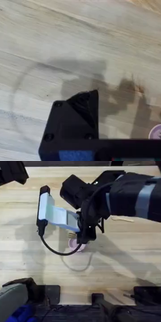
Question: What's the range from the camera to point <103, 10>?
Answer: The camera is 43.5 centimeters from point <103, 10>.

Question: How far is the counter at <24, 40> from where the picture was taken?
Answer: Looks like 42.6 centimeters.

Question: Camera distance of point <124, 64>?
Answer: 43.9 centimeters.

